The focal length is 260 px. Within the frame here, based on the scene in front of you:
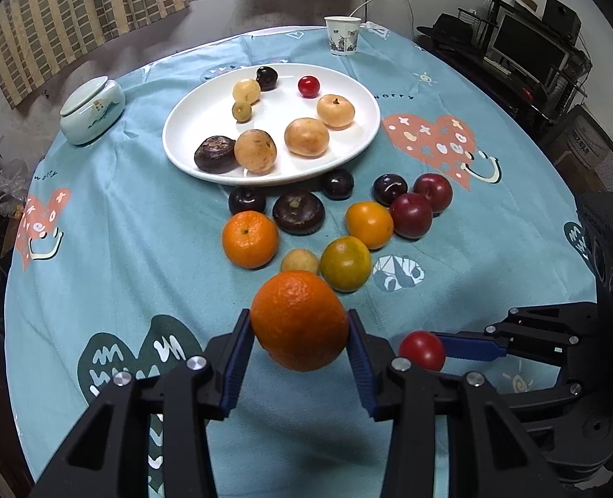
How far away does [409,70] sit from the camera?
0.373 meters

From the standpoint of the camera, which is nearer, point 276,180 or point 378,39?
point 276,180

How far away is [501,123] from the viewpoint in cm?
31.4

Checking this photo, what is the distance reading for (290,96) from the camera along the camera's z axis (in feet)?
1.028

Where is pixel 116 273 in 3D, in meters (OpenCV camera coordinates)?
(-0.183, 0.024, 0.197)

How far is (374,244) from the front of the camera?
20.0 cm

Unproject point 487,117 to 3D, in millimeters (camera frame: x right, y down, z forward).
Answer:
(312, -224, 317)

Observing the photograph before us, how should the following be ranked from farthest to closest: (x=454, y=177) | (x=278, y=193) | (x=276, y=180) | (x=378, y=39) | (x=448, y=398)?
(x=378, y=39), (x=454, y=177), (x=278, y=193), (x=276, y=180), (x=448, y=398)

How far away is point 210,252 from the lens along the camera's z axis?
0.698 ft

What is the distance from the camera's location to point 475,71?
722 mm

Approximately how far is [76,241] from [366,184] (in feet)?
1.098

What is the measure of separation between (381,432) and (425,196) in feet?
0.664

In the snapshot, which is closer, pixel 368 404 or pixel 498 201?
pixel 368 404

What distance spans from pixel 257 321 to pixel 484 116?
466 mm

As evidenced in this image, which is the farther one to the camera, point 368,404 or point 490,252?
point 490,252

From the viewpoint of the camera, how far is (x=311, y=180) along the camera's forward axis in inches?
9.70

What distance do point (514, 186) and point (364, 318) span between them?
0.287 metres

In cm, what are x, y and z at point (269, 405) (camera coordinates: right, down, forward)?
(-2.5, 11.1, 15.7)

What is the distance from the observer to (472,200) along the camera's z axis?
246 mm

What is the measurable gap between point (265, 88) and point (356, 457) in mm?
431

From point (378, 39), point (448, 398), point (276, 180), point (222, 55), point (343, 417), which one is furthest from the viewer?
point (378, 39)

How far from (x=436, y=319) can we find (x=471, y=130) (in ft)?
0.983

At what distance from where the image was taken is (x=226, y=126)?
28.4 centimetres
